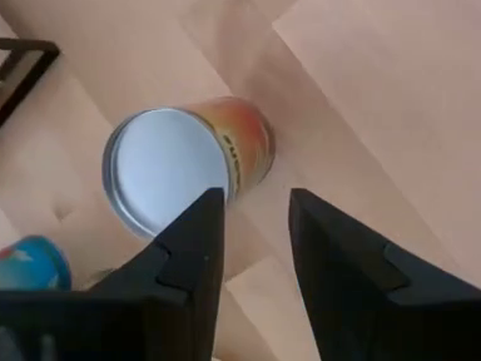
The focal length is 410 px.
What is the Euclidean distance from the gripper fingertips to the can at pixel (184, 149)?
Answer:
approximately 8.5 cm
